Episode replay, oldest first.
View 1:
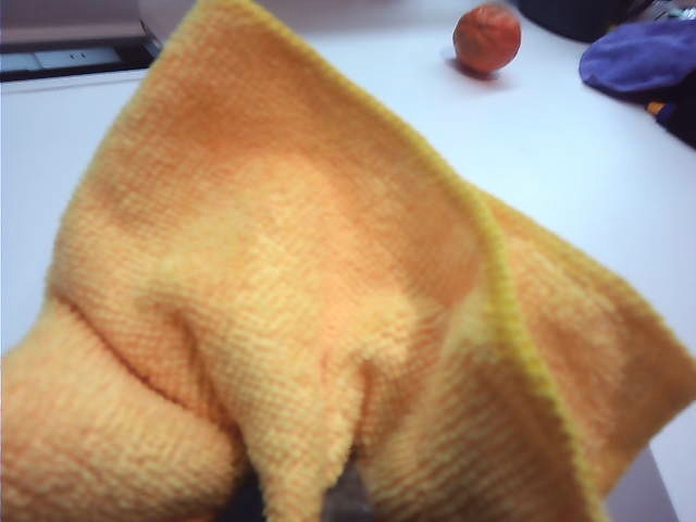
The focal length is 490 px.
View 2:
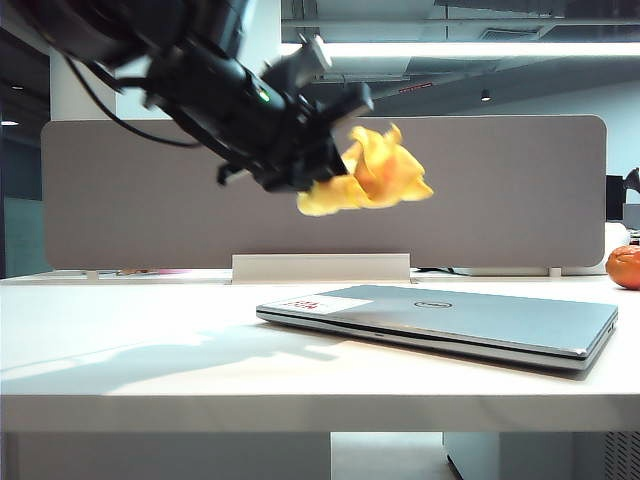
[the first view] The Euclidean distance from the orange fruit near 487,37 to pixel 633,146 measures 22 centimetres.
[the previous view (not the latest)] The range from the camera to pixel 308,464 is 9 centimetres.
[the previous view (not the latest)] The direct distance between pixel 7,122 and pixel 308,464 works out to 39 centimetres.
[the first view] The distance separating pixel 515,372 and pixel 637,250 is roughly 42 centimetres.
